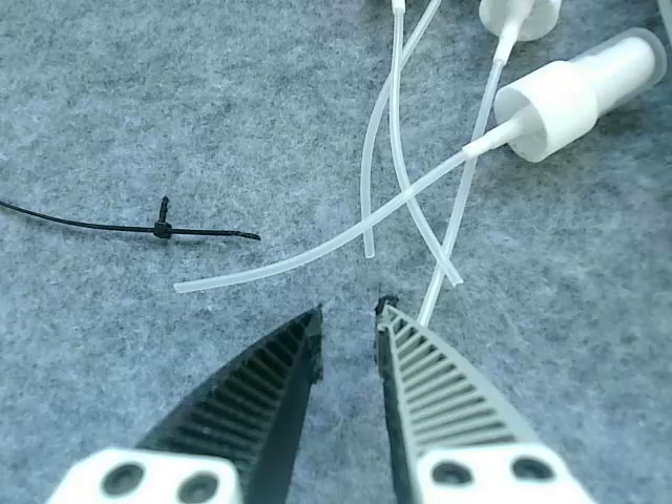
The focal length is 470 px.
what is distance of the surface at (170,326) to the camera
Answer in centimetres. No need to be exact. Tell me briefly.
The camera sees the surface at (170,326) at a depth of 15 cm.
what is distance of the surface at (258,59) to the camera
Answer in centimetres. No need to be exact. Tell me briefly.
The camera sees the surface at (258,59) at a depth of 17 cm.
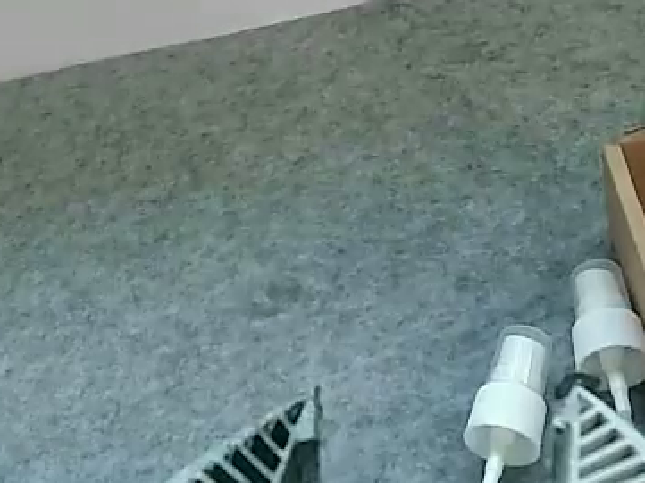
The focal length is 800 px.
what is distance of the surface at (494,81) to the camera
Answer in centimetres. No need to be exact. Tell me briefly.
The camera sees the surface at (494,81) at a depth of 38 cm.
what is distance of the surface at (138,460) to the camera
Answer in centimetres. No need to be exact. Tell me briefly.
The camera sees the surface at (138,460) at a depth of 28 cm.
